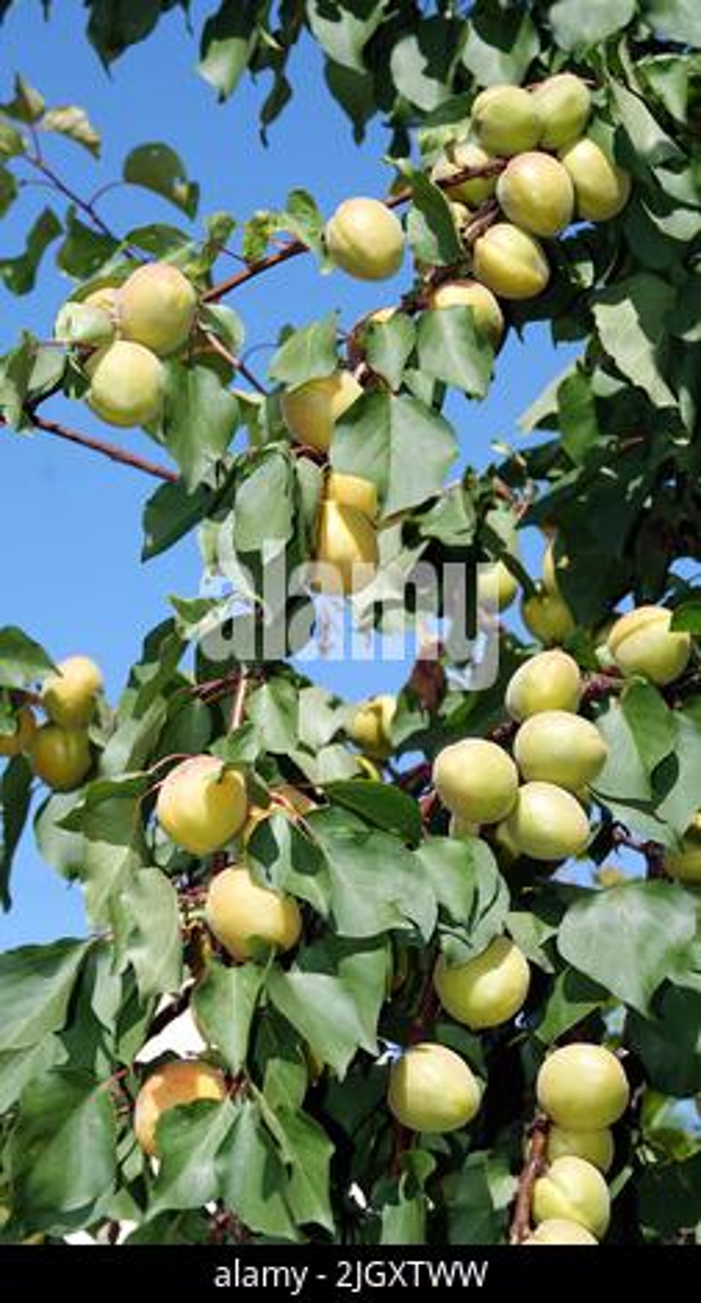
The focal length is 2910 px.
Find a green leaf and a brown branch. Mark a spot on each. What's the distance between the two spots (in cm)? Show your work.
Green leaf: pixel (62, 1149), depth: about 126.7 cm
Brown branch: pixel (530, 1179), depth: about 133.8 cm
Offset in the image plane: about 21.0 cm
Depth offset = 133.8 - 126.7 = 7.1 cm
Distance = sqrt(offset in the image plane^2 + depth offset^2) = sqrt(21.0^2 + 7.1^2) = 22.2 cm
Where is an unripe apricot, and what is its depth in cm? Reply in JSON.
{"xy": [250, 916], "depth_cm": 125.1}
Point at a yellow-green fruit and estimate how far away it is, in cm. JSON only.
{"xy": [203, 805], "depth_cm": 126.8}
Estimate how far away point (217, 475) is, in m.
1.380
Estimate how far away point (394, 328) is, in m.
1.345
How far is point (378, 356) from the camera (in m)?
1.341
